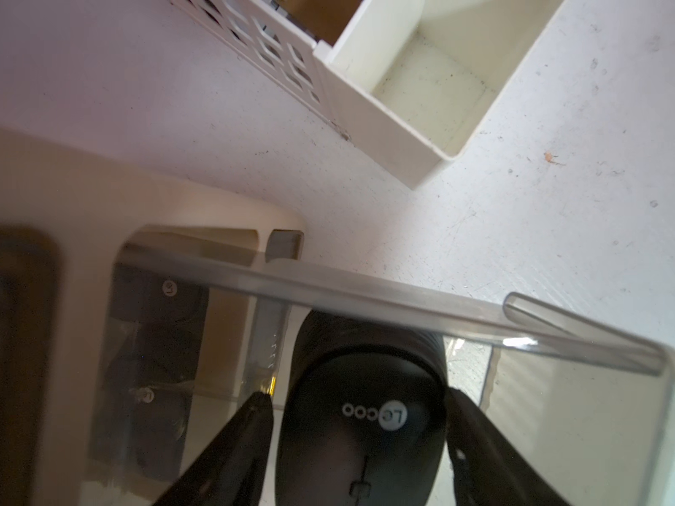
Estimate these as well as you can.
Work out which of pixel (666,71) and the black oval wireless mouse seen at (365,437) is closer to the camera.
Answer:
The black oval wireless mouse seen at (365,437).
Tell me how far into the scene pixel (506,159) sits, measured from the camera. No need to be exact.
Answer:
Approximately 19 centimetres.
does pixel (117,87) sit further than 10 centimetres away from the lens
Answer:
Yes.
